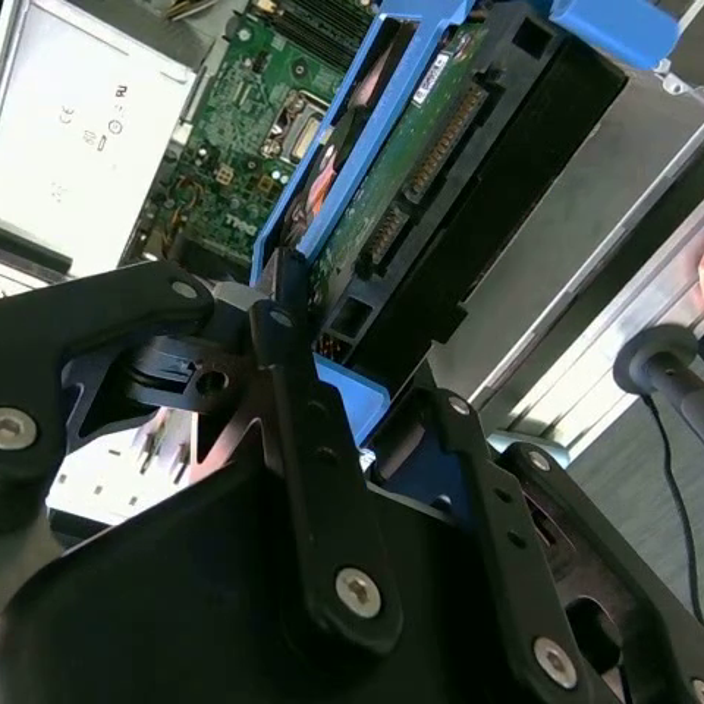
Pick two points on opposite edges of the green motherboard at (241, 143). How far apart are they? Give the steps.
Actual span ≈ 16.0 cm
Edge pixels: (195, 240), (291, 42)
Span in pixels = sqrt((291 - 195)^2 + (240 - 42)^2) = 220 px
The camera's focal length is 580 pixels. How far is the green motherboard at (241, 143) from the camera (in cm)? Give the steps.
Distance from the camera = focal length * actual span / span in pixels = 580 * 16.0 / 220 = 42.2 cm
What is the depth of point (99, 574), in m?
0.061
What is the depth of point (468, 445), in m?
0.111
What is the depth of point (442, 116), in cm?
11.4
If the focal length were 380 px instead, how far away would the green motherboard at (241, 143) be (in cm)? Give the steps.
Distance from the camera = focal length * actual span / span in pixels = 380 * 16.0 / 220 = 27.6 cm
